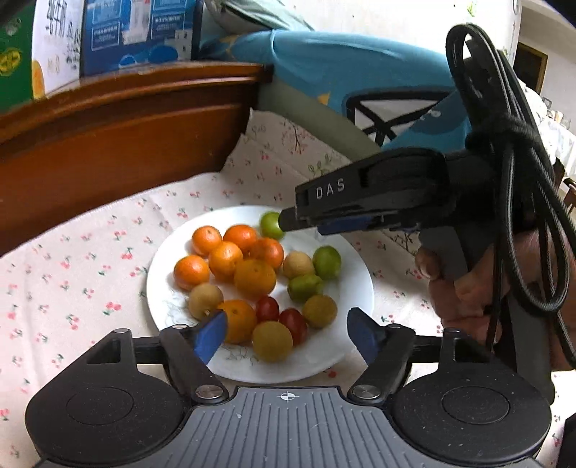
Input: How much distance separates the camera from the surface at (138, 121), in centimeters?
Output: approx. 26.5 centimeters
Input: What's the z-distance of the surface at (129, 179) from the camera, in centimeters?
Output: approx. 30.6 centimeters
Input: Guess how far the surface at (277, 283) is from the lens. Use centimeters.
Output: approx. 24.5 centimeters
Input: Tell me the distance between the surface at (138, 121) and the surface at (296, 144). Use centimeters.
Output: approx. 20.1 centimeters
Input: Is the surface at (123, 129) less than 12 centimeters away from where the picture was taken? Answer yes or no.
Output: no
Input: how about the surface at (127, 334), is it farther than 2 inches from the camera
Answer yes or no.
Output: yes
